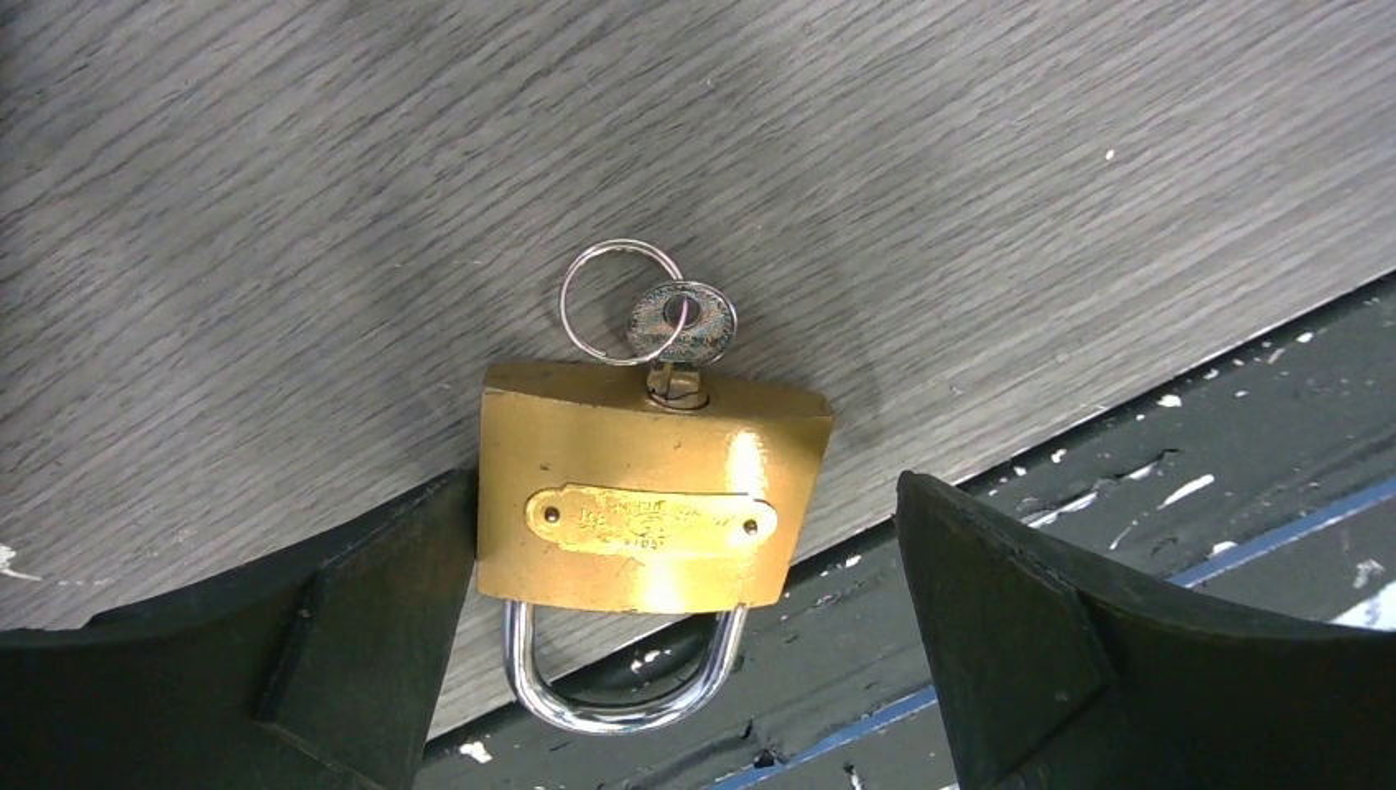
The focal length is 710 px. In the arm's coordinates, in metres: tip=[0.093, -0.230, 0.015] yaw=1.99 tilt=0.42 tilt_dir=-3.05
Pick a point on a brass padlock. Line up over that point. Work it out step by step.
Brass padlock: pixel (652, 461)
Where the gripper would land: (682, 484)
Offset right in the picture ≈ -0.006 m
Offset up in the picture ≈ 0.016 m
Picture right, in the arm's axes = (cos(yaw), sin(yaw)) = (cos(1.99), sin(1.99)) = (-0.407, 0.913)
Picture up, in the arm's axes = (-sin(yaw), cos(yaw)) = (-0.913, -0.407)
Move = offset right · picture right + offset up · picture up = -0.006 · (-0.407, 0.913) + 0.016 · (-0.913, -0.407) = (-0.012, -0.012) m
Goal = tip + move = (0.093, -0.230) + (-0.012, -0.012) = (0.081, -0.242) m
Length of the move = √((-0.012)² + (-0.012)²) = 0.017 m
Lined up to begin with (within 0.02 m)? 0.017 < 0.02, so yes
